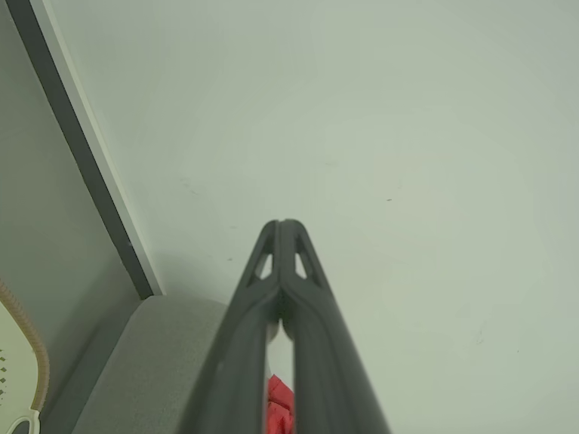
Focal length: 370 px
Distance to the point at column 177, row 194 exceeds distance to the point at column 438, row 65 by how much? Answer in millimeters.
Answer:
147 mm.
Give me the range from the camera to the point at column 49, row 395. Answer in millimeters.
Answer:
594 mm.
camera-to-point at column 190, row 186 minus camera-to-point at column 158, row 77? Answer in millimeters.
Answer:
105 mm.
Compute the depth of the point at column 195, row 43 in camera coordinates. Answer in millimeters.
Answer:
544 mm.
